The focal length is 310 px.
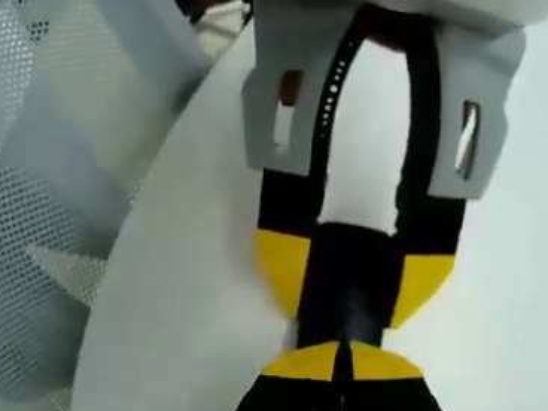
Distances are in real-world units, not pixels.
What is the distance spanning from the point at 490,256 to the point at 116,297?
0.680ft

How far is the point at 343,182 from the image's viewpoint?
0.554 feet

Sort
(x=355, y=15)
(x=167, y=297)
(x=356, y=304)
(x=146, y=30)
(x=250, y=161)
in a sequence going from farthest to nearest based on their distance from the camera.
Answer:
(x=146, y=30) > (x=167, y=297) > (x=356, y=304) > (x=250, y=161) > (x=355, y=15)

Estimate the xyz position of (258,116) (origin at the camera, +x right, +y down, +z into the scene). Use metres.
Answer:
(-0.006, -0.028, 0.100)

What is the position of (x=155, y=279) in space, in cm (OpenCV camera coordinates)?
(-6.3, 3.8, 15.4)

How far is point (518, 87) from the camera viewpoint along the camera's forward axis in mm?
195

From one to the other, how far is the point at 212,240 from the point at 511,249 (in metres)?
0.170

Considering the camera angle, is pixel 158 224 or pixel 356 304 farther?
pixel 158 224

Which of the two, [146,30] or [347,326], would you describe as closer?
[347,326]

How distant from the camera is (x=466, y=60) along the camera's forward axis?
0.075 meters

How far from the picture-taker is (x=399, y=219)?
0.111m

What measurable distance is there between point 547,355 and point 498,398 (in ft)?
0.141

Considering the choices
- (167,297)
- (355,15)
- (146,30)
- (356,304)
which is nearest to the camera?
(355,15)

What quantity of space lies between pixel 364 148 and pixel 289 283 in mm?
96

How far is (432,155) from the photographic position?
91 millimetres

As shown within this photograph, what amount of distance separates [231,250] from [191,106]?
10.2 centimetres

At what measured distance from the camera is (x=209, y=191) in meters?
0.172

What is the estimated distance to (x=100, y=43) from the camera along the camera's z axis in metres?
0.156

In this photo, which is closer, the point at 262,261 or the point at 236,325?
the point at 262,261

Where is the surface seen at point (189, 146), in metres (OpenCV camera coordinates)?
(-0.052, -0.035, 0.185)

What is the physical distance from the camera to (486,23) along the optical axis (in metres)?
0.062

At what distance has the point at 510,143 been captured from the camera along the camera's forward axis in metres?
0.172
